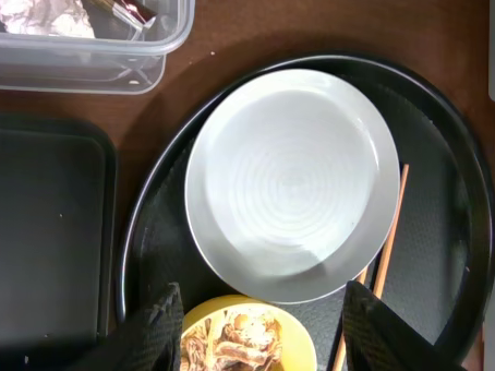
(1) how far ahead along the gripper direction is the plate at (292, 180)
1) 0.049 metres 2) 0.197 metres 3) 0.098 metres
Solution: 2
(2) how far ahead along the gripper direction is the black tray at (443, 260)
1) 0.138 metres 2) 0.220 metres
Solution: 2
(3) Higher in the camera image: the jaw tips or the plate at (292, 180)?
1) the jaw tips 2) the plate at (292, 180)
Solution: 2
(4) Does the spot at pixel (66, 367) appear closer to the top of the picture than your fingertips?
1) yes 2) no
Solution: 2
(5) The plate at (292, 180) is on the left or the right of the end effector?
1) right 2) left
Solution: 1
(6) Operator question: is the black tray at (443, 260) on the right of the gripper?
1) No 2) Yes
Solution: 2
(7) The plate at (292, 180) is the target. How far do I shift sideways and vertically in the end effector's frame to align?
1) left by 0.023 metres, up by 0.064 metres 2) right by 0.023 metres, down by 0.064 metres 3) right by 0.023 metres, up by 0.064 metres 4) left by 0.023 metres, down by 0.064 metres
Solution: 2
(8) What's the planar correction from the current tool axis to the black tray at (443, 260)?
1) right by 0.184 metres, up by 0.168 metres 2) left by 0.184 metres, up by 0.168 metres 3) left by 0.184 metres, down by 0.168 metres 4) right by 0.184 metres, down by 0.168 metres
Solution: 4
